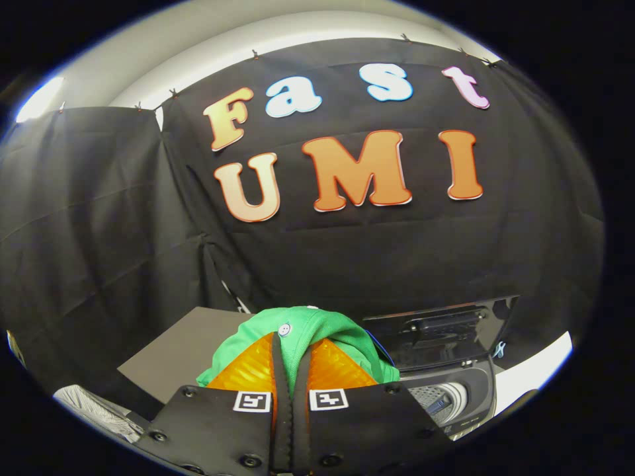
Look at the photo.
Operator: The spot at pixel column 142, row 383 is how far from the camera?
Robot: about 7.3 inches
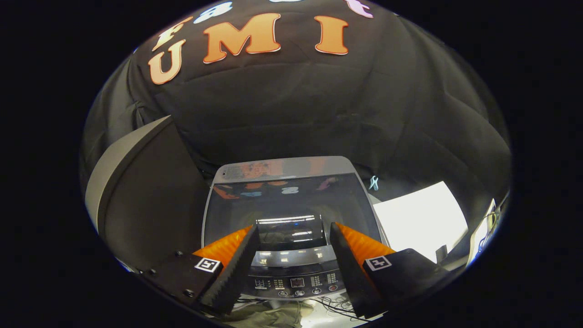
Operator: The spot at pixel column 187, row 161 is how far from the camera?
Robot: about 11.0 inches
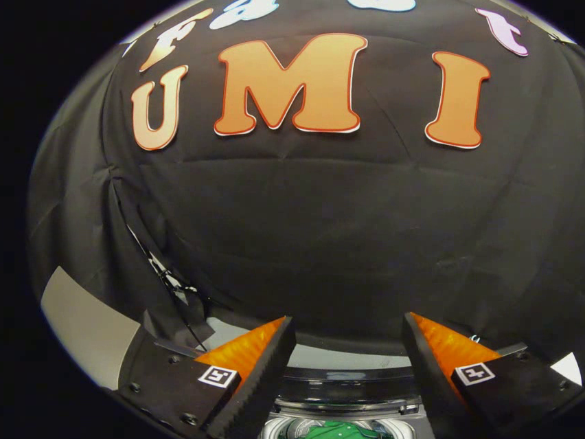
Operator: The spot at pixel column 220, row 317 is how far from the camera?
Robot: about 46.1 inches
